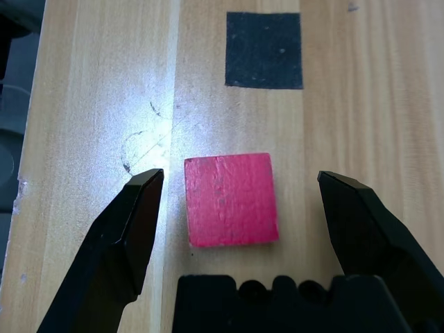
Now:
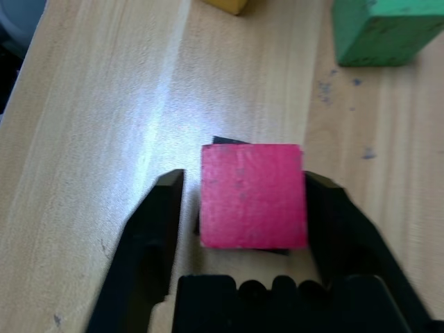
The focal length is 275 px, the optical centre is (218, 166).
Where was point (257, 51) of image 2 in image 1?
out of view
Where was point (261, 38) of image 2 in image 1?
out of view
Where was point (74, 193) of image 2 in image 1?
[122, 78]
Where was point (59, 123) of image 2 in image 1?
[95, 28]
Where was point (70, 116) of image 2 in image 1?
[104, 22]
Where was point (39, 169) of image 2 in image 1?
[87, 66]
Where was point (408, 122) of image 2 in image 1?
out of view
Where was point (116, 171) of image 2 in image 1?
[154, 57]
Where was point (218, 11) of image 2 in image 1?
out of view
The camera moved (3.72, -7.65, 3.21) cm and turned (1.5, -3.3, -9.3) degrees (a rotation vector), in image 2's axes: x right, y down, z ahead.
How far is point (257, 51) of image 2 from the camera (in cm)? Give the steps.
Same point in image 1: out of view, so can't triangulate
Depth ≈ 16.8 cm
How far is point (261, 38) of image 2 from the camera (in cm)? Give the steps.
Same point in image 1: out of view, so can't triangulate
Depth ≈ 17.0 cm
